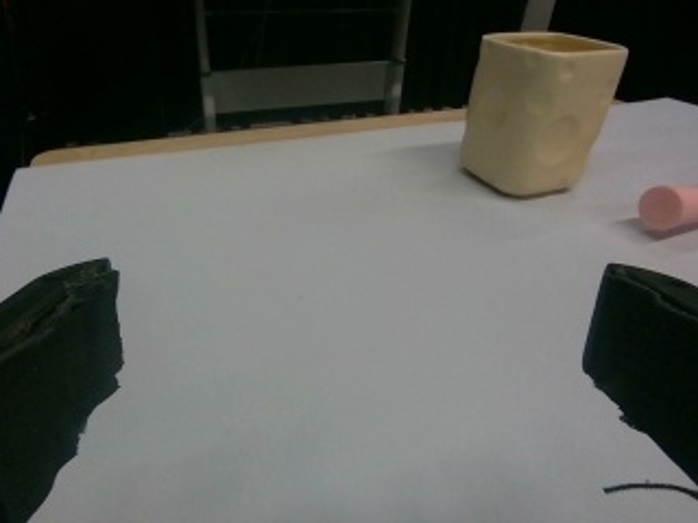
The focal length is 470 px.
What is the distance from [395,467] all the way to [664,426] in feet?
0.410

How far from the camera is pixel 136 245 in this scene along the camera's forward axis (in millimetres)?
297

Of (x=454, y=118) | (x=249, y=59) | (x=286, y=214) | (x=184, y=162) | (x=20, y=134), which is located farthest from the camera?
(x=249, y=59)

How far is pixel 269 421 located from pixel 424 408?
68 mm

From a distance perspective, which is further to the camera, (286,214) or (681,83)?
(681,83)

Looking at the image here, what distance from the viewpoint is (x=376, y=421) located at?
203mm

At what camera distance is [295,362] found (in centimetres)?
22.6

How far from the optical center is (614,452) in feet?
0.663

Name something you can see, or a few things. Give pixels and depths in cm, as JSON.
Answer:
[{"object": "squarish cream cup", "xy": [542, 110], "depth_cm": 34.8}]

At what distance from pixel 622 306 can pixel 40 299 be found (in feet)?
0.307

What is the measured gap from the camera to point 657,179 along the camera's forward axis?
1.468 feet

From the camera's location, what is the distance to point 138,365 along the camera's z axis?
21.5 centimetres

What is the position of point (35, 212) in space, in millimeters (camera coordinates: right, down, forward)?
(-228, -36, 323)

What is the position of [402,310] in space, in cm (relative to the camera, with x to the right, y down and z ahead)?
(2.9, 2.7, 26.5)

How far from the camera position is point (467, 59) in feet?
6.514

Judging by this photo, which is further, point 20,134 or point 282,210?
point 20,134

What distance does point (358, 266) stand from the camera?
296 millimetres

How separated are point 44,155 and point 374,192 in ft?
1.154
